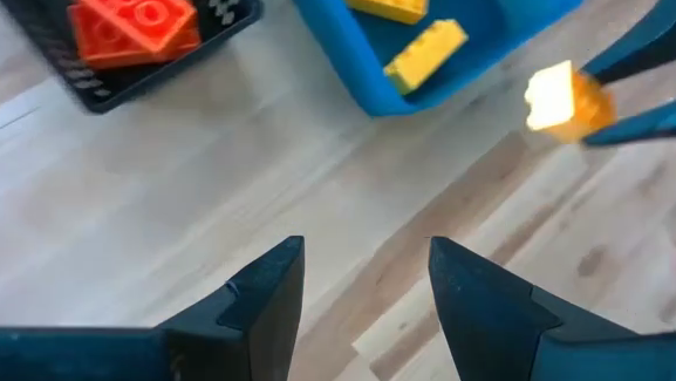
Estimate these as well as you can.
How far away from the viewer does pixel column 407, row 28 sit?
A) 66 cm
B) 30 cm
B) 30 cm

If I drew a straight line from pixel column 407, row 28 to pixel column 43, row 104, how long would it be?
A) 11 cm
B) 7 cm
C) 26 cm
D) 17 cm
C) 26 cm

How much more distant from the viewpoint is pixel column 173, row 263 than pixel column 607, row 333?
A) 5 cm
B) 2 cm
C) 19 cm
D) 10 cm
C) 19 cm

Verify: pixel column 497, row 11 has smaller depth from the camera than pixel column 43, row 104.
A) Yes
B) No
B) No

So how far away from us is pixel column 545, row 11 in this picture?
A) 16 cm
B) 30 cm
B) 30 cm

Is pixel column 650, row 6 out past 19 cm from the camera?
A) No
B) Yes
B) Yes

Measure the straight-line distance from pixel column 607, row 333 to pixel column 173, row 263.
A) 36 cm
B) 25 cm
B) 25 cm

